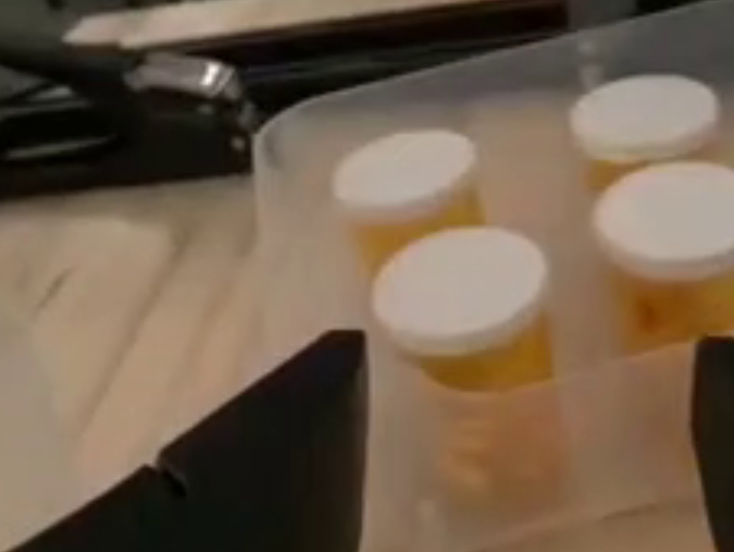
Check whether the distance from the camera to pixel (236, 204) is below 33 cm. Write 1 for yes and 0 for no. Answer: 0
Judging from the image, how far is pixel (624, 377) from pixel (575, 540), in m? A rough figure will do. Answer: about 0.06 m
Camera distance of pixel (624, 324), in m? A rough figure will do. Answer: about 0.28 m
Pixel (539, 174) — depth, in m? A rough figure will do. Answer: about 0.35 m
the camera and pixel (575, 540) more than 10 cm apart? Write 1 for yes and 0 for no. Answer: 1
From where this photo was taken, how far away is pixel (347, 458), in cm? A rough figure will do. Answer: about 9 cm
